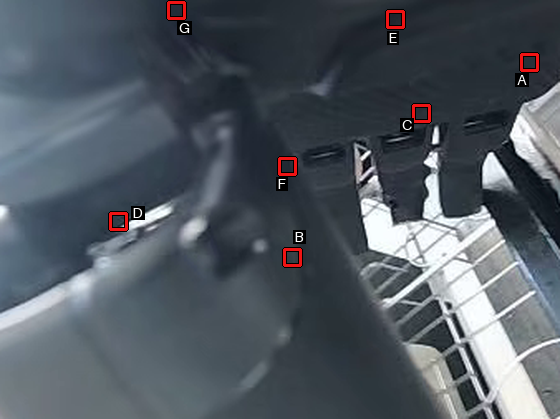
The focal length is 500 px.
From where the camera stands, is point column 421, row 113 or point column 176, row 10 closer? point column 176, row 10
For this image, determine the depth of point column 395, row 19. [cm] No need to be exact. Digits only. 6
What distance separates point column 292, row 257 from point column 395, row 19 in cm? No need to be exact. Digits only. 3
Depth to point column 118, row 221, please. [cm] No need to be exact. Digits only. 6
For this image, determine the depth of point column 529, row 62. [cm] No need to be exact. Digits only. 7
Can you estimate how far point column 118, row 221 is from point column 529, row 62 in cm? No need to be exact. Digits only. 6
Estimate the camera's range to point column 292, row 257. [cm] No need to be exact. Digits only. 6
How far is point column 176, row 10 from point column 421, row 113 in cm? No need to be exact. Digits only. 5
